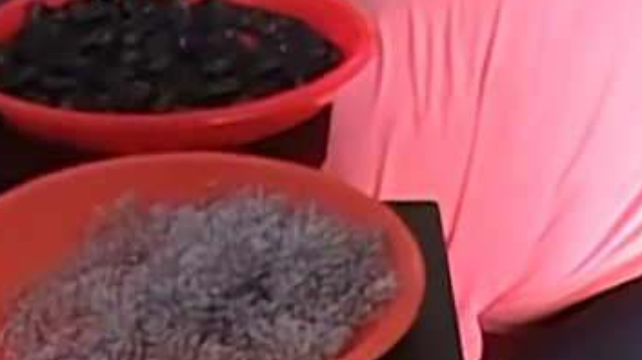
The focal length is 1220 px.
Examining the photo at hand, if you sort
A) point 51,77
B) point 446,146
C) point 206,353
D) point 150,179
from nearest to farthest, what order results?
point 206,353
point 150,179
point 51,77
point 446,146

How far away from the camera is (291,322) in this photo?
0.457m

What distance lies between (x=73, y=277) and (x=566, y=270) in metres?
0.486

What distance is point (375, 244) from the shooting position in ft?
1.644

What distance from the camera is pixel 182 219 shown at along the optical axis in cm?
53.1

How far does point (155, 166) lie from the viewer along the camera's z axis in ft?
1.878

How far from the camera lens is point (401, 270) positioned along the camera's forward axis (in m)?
0.484

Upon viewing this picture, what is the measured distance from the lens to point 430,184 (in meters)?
0.852

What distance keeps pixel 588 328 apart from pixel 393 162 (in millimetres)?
199

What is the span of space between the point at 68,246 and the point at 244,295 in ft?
0.360

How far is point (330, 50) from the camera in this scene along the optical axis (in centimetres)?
75.4

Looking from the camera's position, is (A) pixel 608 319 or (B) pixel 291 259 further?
(A) pixel 608 319

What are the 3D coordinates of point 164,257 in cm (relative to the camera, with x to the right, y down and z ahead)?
(-6.5, 3.2, 50.5)

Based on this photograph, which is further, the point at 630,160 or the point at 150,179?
the point at 630,160

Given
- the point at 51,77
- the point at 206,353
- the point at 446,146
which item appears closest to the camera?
the point at 206,353

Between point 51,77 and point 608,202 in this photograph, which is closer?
point 51,77

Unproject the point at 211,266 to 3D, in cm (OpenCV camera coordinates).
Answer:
(-4.3, 3.4, 48.6)

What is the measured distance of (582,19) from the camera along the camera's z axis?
0.919 meters

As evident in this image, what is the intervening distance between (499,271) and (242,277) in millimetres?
435

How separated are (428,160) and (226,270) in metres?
0.385

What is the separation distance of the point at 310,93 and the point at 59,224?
17.6cm

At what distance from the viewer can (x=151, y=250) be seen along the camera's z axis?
1.681 feet

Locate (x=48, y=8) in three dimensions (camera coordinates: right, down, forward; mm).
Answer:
(-186, -117, 828)
